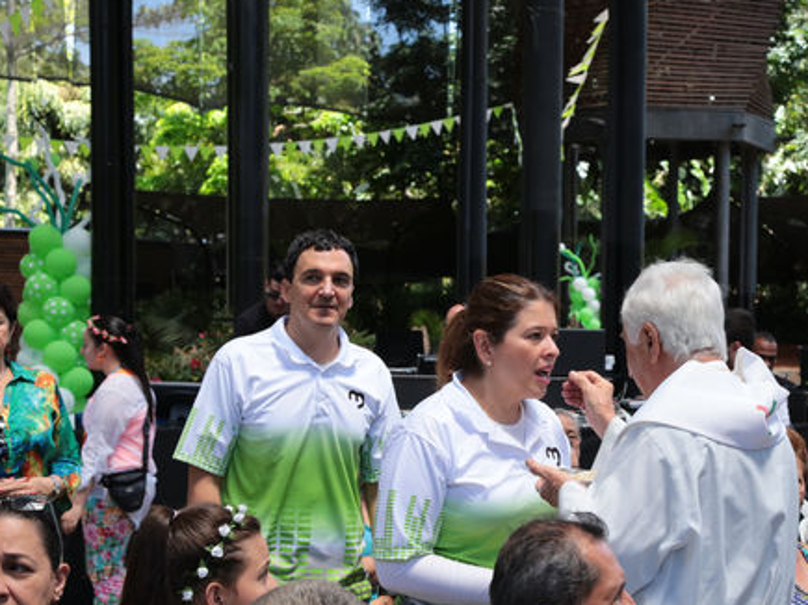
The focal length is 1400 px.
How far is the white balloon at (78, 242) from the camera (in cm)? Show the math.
Edges: (80, 223), (80, 257)
Actual span ≈ 33.1 cm
Apparent span = 257 - 223 = 34 px
Distance = focal length · actual span / apparent span = 1400 · 33.1 / 34 = 1362.9 cm
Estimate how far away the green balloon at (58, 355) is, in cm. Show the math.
Edges: (42, 357), (79, 357)
Actual span ≈ 30.2 cm
Apparent span = 79 - 42 = 37 px
Distance = focal length · actual span / apparent span = 1400 · 30.2 / 37 = 1142.7 cm
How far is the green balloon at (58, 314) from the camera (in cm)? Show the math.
Edges: (46, 299), (69, 322)
Actual span ≈ 28.6 cm
Apparent span = √((69 - 46)² + (322 - 299)²) = 33 px
Distance = focal length · actual span / apparent span = 1400 · 28.6 / 33 = 1213.3 cm
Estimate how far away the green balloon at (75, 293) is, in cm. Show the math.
Edges: (76, 274), (76, 307)
Actual span ≈ 31.0 cm
Apparent span = 307 - 274 = 33 px
Distance = focal length · actual span / apparent span = 1400 · 31.0 / 33 = 1315.2 cm
